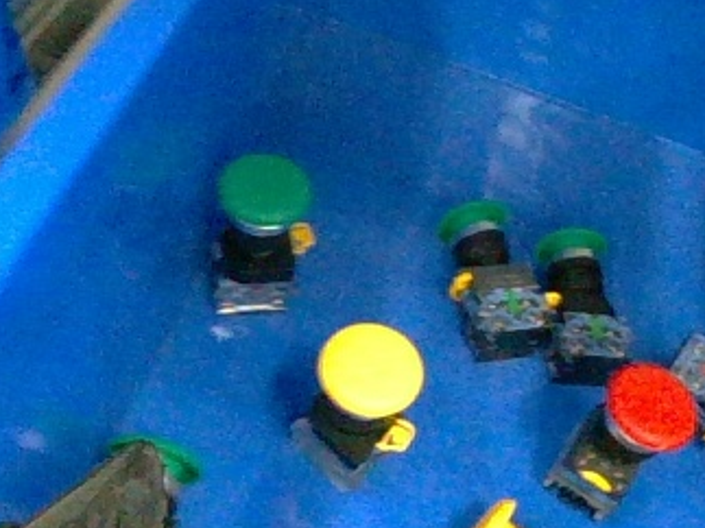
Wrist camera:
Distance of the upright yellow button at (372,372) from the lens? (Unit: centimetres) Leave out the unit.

32.3

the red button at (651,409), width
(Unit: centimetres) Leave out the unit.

4.0

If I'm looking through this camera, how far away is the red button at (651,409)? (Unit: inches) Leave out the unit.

13.9

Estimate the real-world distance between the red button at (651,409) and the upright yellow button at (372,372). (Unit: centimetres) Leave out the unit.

11.6

